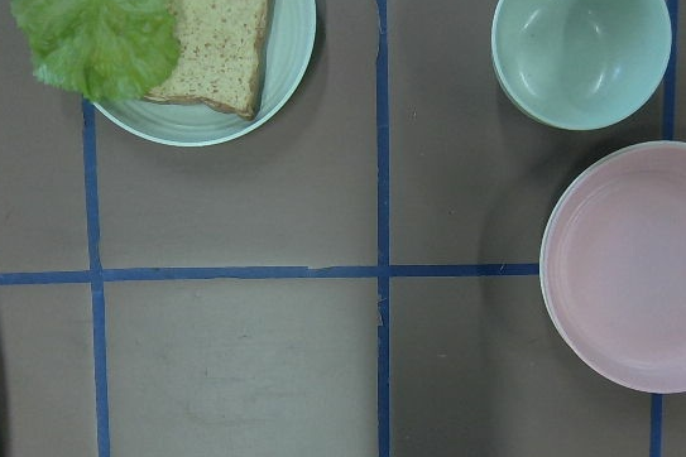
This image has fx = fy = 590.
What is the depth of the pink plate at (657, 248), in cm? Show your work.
Real size ≈ 20.5 cm
Edge pixels: (655, 143), (655, 391)
Size in the image = 391 − 143 = 248 px
Distance from the camera = focal length × real size / size in the image = 590 × 20.5 / 248 = 48.8 cm
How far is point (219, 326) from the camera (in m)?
0.501
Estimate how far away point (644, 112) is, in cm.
49.7
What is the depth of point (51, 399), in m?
0.502
